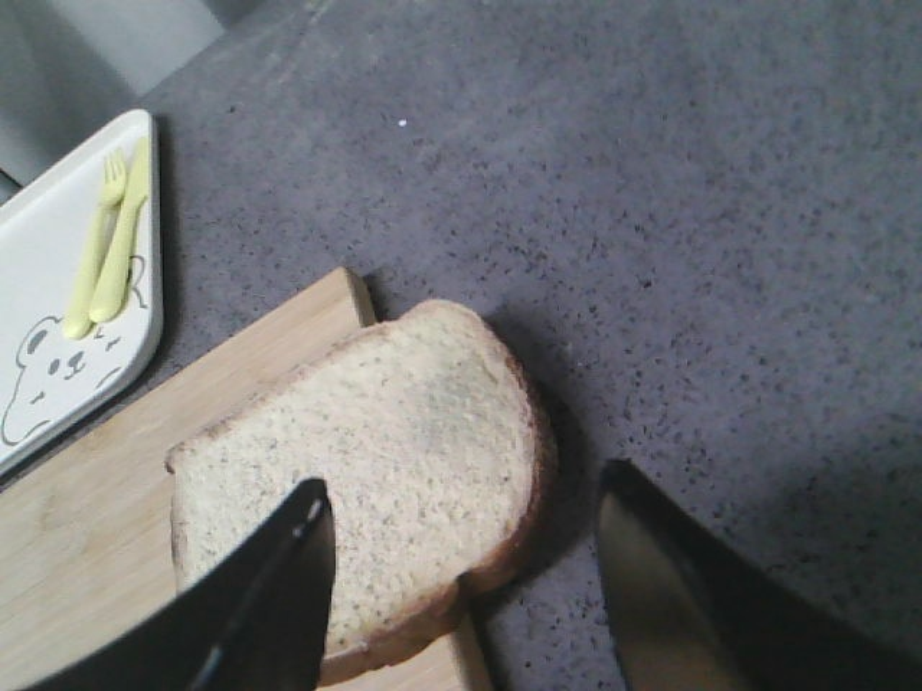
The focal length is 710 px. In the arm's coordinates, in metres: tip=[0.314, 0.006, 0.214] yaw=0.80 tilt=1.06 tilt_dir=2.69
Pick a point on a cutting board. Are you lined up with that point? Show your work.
Cutting board: pixel (84, 521)
Going straight down, the gripper lands at: (674, 645)
Gap right in the picture ≈ -0.237 m
Gap up in the picture ≈ 0.072 m
Picture right, in the arm's axes = (cos(yaw), sin(yaw)) = (cos(0.80), sin(0.80)) = (0.697, 0.717)
Picture up, in the arm's axes = (-sin(yaw), cos(yaw)) = (-0.717, 0.697)
Move = gap right × picture right + gap up × picture up = -0.237 × (0.697, 0.717) + 0.072 × (-0.717, 0.697) = (-0.217, -0.120) m
Target = tip + move = (0.314, 0.006) + (-0.217, -0.120) = (0.097, -0.114) m
Length of the move = √((-0.217)² + (-0.120)²) = 0.248 m
Lined up (within 0.02 m)? 0.248 ≥ 0.02, so no
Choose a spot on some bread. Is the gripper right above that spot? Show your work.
Bread: pixel (421, 423)
Going straight down, the gripper lands at: (674, 645)
Gap right in the picture ≈ -0.058 m
Gap up in the picture ≈ 0.066 m
Picture right, in the arm's axes = (cos(yaw), sin(yaw)) = (cos(0.80), sin(0.80)) = (0.697, 0.717)
Picture up, in the arm's axes = (-sin(yaw), cos(yaw)) = (-0.717, 0.697)
Move = gap right × picture right + gap up × picture up = -0.058 × (0.697, 0.717) + 0.066 × (-0.717, 0.697) = (-0.088, 0.004) m
Target = tip + move = (0.314, 0.006) + (-0.088, 0.004) = (0.226, 0.010) m
Length of the move = √((-0.088)² + 0.004²) = 0.088 m
Lined up (within 0.02 m)? 0.088 ≥ 0.02, so no
